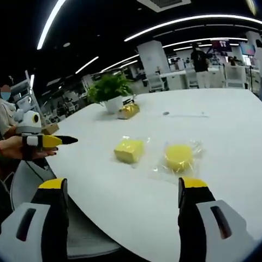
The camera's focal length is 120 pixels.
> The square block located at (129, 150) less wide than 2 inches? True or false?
False
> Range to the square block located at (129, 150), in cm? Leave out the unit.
36.5
